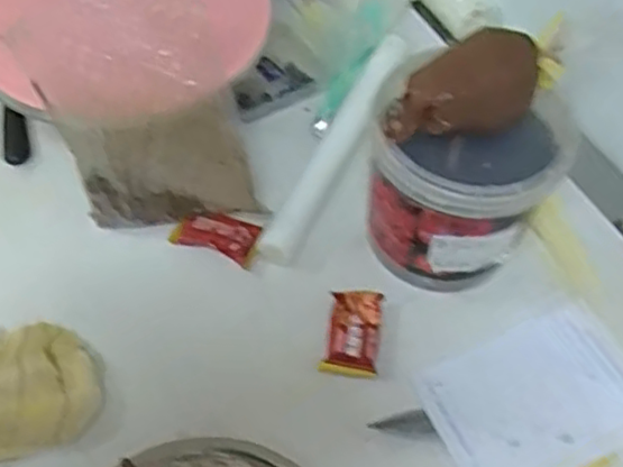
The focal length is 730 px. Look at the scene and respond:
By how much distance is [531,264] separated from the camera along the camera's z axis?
2.407ft

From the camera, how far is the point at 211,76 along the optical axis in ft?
2.08

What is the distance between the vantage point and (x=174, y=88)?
613 mm

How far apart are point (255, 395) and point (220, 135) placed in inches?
9.32

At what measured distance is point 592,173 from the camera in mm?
793

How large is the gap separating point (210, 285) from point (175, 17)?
265mm

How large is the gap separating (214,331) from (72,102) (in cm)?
24.8

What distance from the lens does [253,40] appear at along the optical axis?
2.302ft

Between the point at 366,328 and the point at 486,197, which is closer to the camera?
the point at 486,197

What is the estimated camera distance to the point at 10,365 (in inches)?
23.59

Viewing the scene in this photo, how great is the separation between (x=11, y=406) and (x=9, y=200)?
10.35 inches

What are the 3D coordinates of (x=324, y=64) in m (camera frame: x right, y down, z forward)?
(0.016, -0.201, 0.874)

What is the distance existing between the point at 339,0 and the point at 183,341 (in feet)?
1.69

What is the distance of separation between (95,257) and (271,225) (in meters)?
0.18

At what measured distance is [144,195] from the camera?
70.0 cm

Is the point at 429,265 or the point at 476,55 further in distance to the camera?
the point at 429,265

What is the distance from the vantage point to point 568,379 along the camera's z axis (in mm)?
664

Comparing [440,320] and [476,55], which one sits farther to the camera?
[440,320]

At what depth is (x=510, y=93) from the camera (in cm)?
58.7

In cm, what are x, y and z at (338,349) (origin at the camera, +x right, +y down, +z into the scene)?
(2.4, 10.5, 66.5)

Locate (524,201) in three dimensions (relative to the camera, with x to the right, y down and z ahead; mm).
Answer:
(170, -26, 595)
